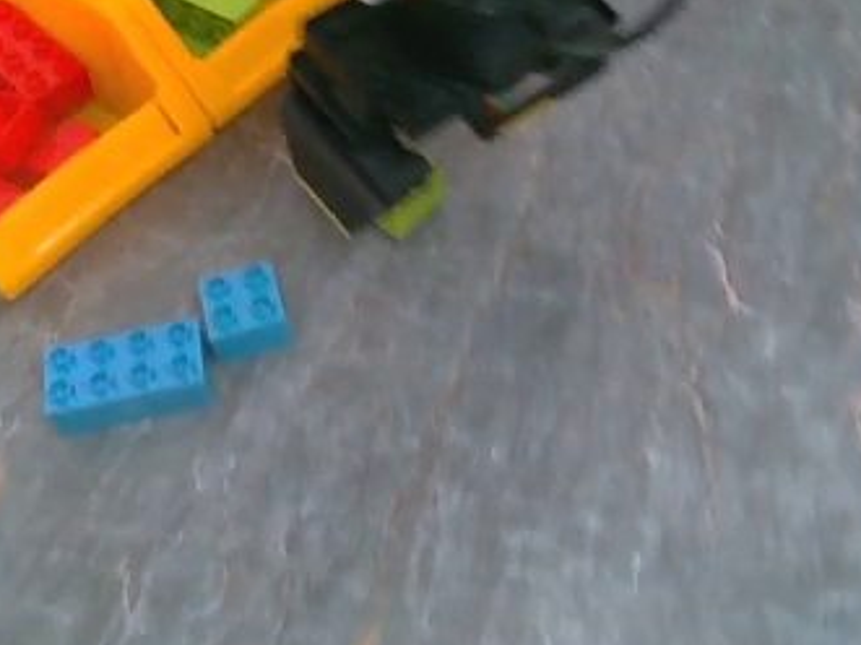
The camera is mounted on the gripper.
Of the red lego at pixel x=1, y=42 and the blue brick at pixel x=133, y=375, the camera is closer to the blue brick.
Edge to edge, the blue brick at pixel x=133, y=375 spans 35mm.
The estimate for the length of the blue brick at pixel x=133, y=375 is 63mm.
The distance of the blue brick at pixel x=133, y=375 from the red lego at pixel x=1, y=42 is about 187mm.
